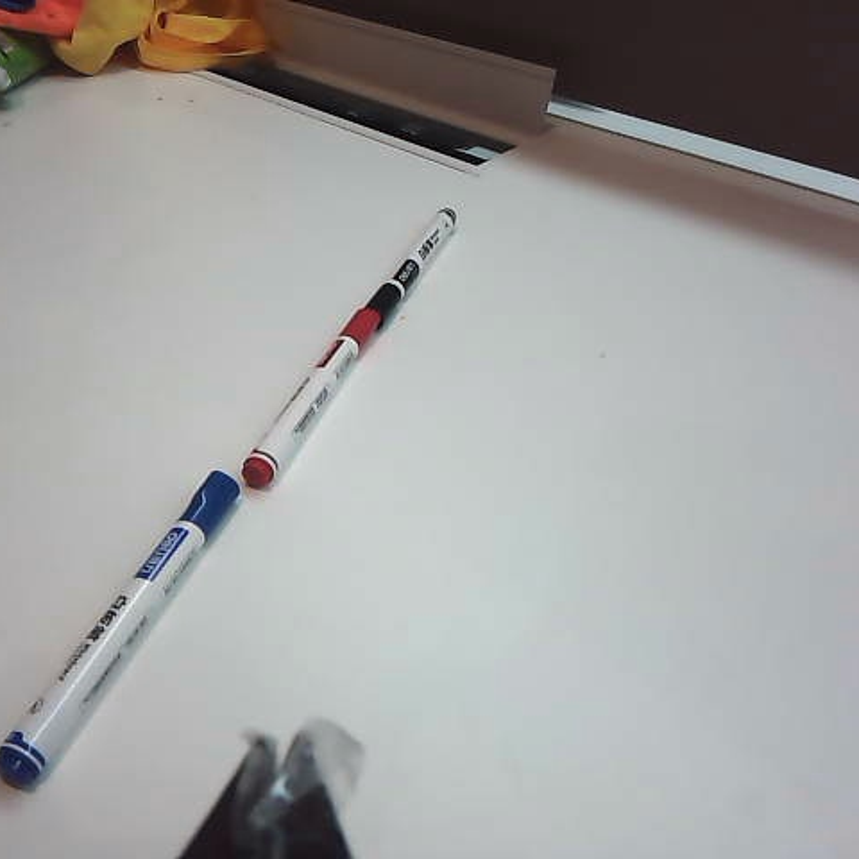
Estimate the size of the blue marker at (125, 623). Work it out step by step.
Physical size ≈ 14.3 cm
Opposite edges: (7, 780), (235, 481)
Size in the image = √((235 - 7)² + (780 - 481)²) = 376 px
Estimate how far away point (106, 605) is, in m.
0.321
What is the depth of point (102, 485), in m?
0.373
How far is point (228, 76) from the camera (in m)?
0.833
